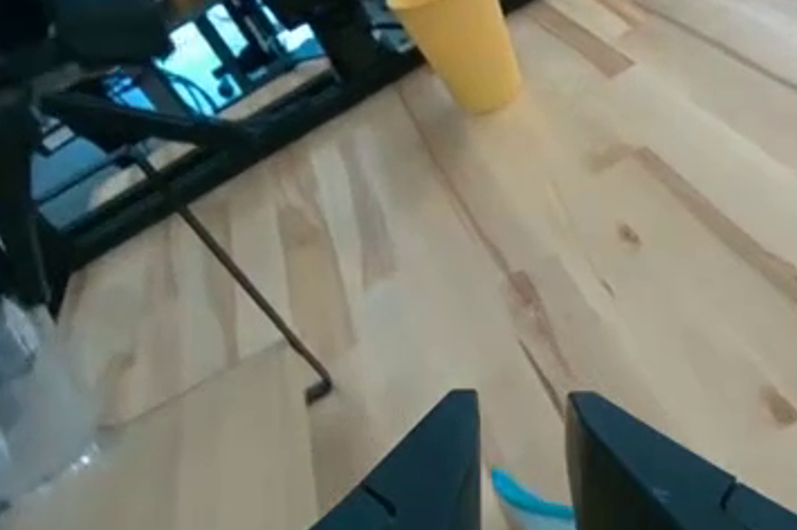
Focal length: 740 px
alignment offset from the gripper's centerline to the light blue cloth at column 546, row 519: right: 2.1 centimetres, then down: 14.3 centimetres
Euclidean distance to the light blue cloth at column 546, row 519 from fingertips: 21.8 centimetres
